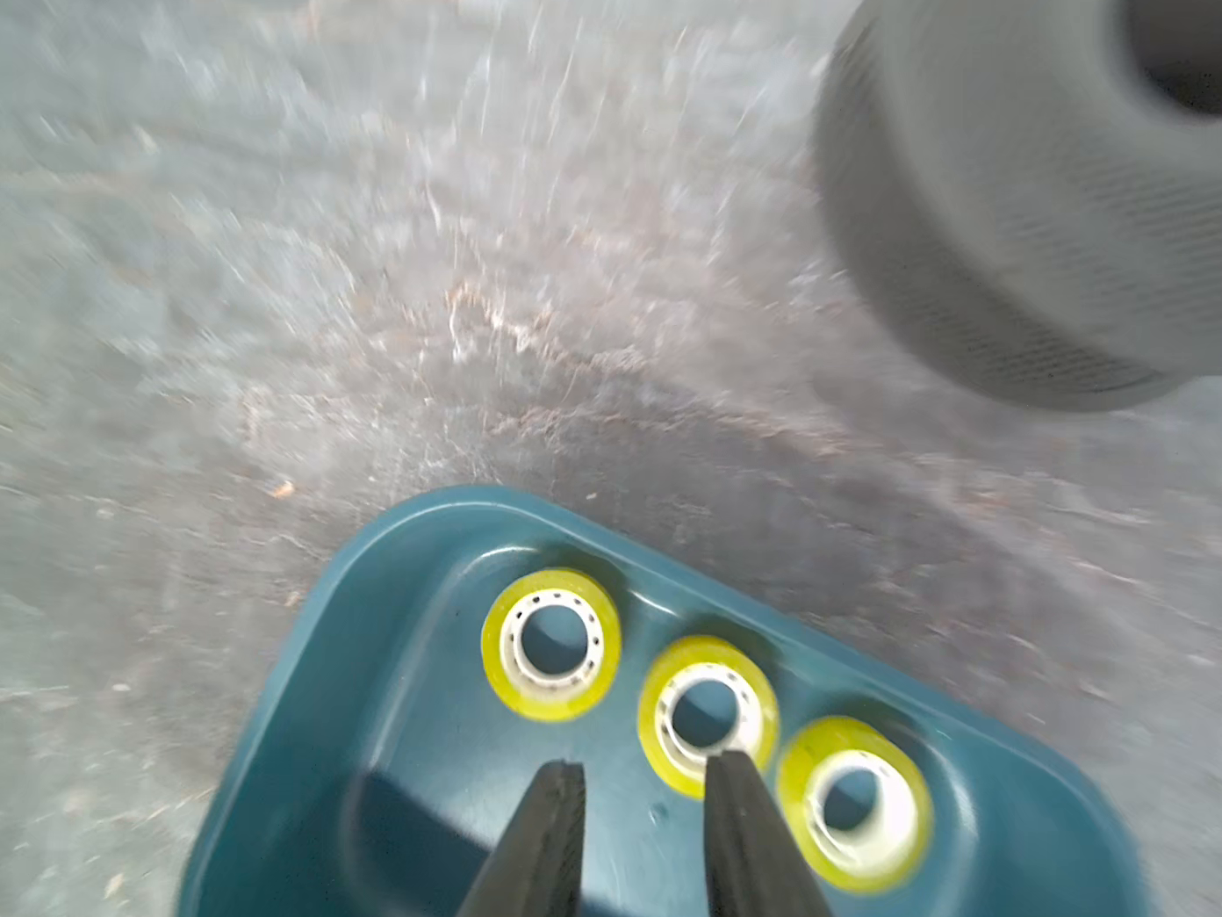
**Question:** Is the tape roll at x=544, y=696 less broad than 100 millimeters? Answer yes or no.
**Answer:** Yes.

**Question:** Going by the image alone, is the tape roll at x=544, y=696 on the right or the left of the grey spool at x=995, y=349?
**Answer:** left

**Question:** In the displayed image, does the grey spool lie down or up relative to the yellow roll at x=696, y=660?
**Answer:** up

